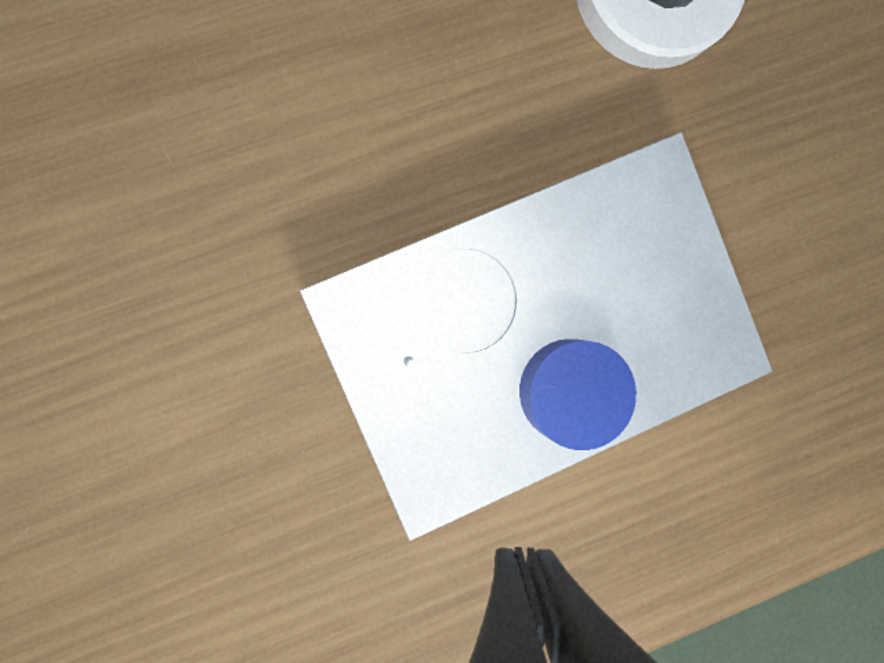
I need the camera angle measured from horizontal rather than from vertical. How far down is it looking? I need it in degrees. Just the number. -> 82
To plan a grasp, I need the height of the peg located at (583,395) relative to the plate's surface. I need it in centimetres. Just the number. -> 2.1
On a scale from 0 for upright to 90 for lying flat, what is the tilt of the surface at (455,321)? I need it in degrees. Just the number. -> 90
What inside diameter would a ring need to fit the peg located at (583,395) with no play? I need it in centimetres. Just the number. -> 5.1
